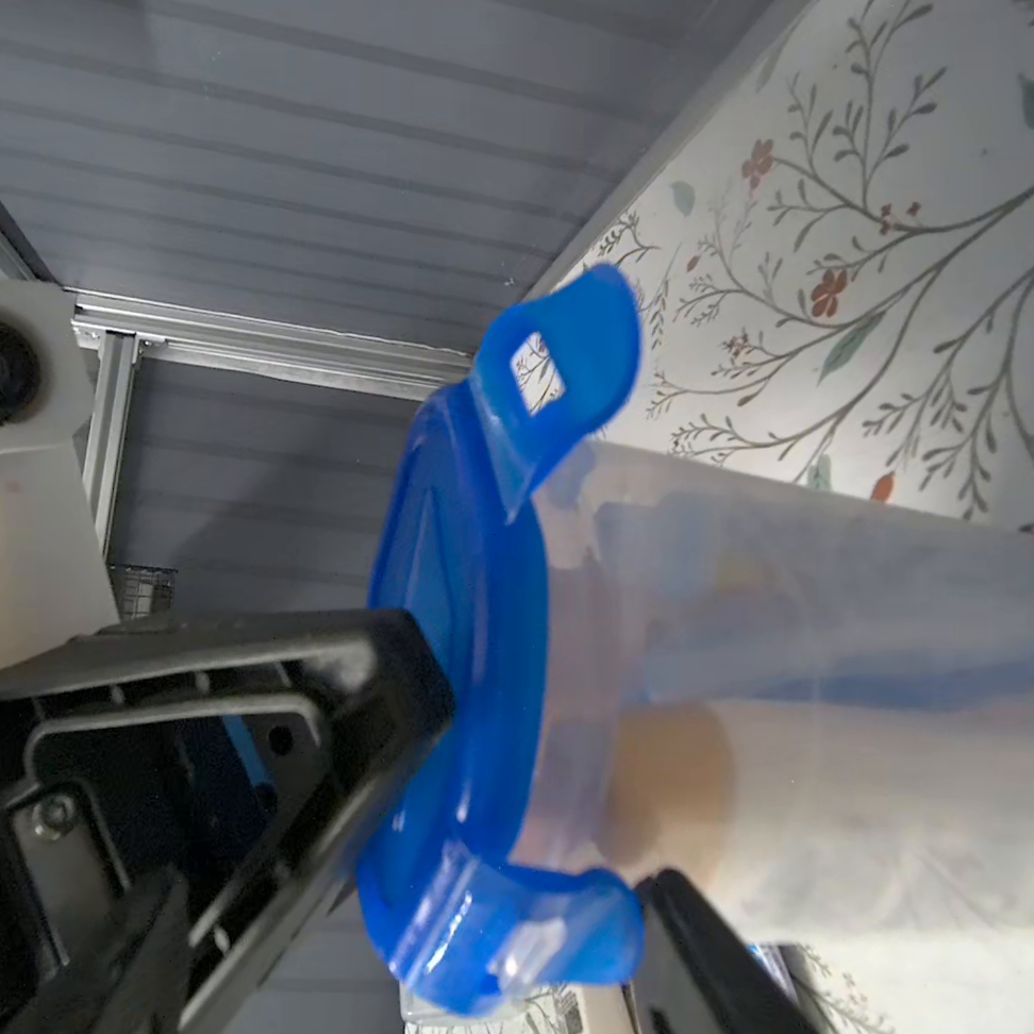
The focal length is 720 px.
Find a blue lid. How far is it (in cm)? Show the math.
Location: (465, 903)
Edge pixels: (497, 318), (501, 999)
Size in the image = √((501 − 497)² + (999 − 318)²) = 681 px
Actual size ≈ 7.7 cm
Distance from the camera = focal length × actual size / size in the image = 720 × 7.7 / 681 = 8.1 cm
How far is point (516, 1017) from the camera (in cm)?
43.2
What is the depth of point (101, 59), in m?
0.407
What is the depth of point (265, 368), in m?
0.801
